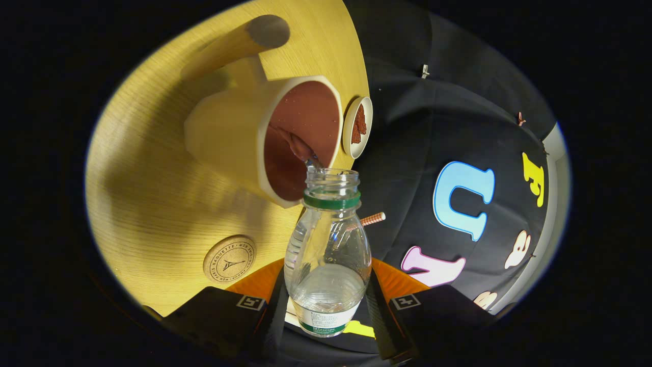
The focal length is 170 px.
- the round cork coaster at (229, 259) vs the spot at pixel (295, 286) closest: The spot at pixel (295, 286)
- the spot at pixel (233, 229) vs the spot at pixel (361, 271) closest: The spot at pixel (361, 271)
- the spot at pixel (356, 80) vs the spot at pixel (330, 200) closest: The spot at pixel (330, 200)
